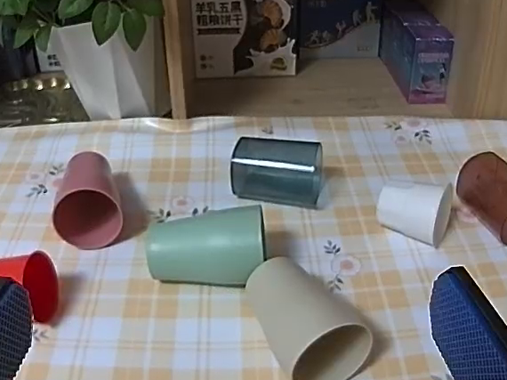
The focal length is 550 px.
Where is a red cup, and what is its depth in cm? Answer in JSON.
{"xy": [35, 269], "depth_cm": 44.8}
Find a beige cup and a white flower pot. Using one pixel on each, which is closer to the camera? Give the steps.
Beige cup: pixel (316, 333), depth: about 35.9 cm
White flower pot: pixel (118, 80), depth: about 70.3 cm
Compare the depths: 35.9 < 70.3
Closer: beige cup
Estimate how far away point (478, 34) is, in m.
0.682
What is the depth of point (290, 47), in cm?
88.5
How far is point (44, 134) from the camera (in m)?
0.731
